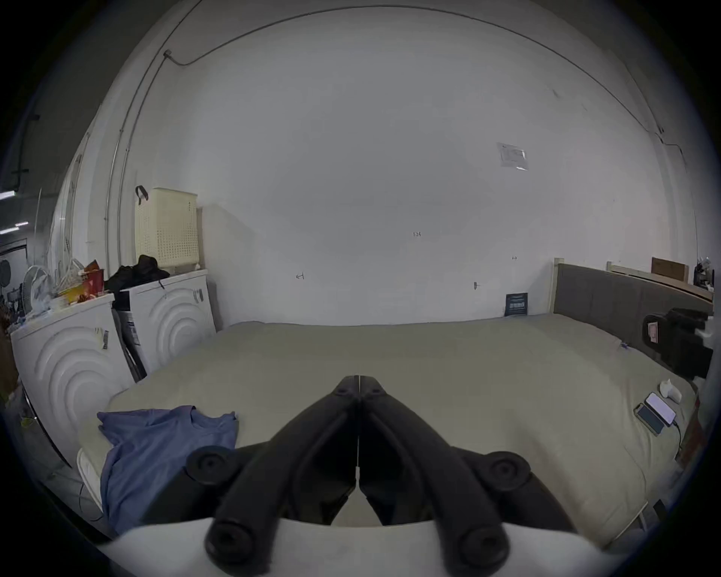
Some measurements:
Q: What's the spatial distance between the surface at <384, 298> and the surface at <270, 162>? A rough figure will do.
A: About 104 cm
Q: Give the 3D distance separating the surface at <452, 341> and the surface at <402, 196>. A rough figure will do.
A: About 76 cm
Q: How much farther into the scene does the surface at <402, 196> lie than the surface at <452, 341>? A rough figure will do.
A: About 21 cm
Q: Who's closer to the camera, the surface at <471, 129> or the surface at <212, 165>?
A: The surface at <471, 129>
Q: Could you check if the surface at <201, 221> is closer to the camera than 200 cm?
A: Yes
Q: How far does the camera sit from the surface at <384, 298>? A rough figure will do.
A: About 114 cm
